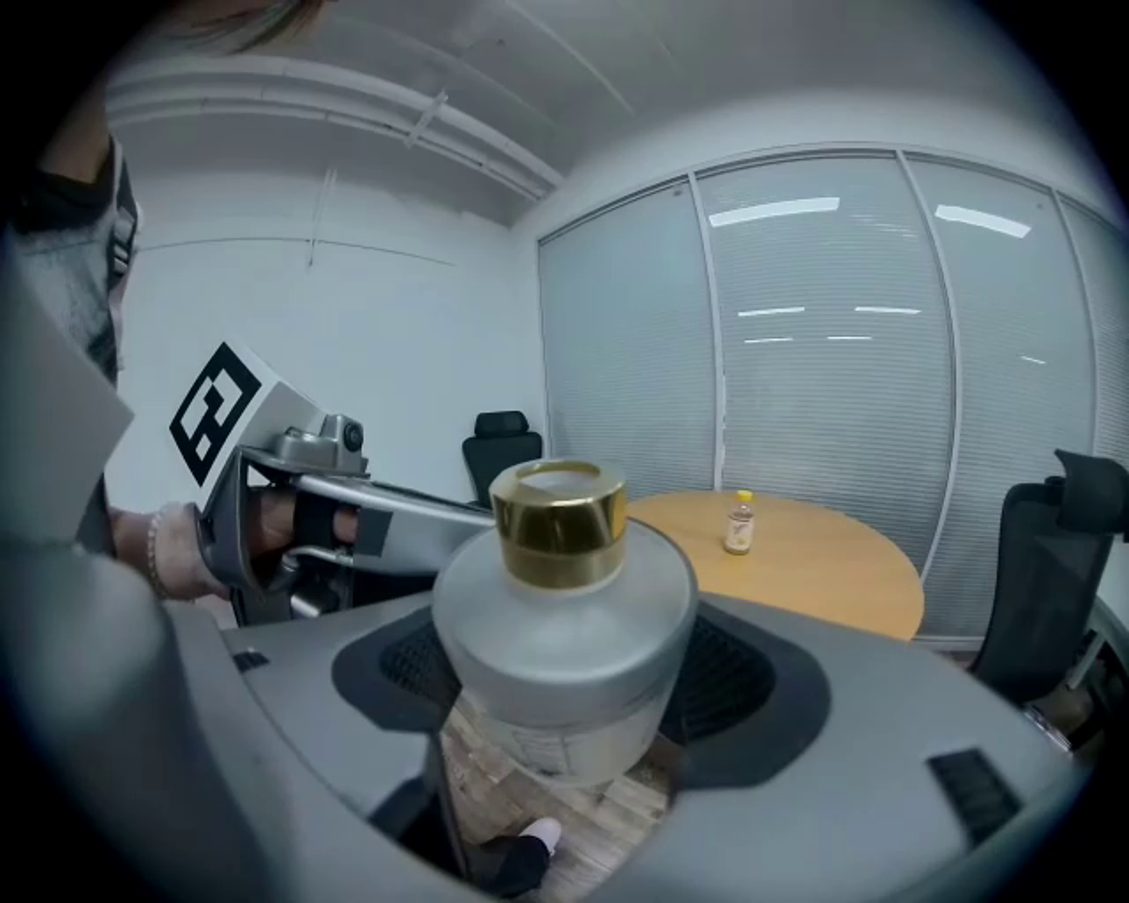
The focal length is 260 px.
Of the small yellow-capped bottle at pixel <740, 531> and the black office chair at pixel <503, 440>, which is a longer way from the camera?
The black office chair lies farther out.
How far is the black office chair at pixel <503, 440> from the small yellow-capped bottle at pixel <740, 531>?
Looks like 1.435 m.
